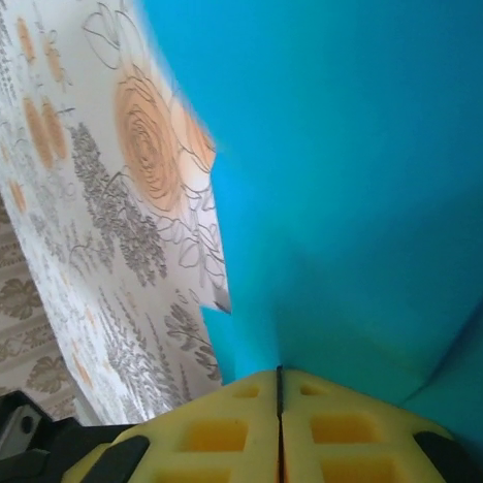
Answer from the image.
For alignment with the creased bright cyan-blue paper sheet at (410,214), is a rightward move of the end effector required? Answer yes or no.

Yes

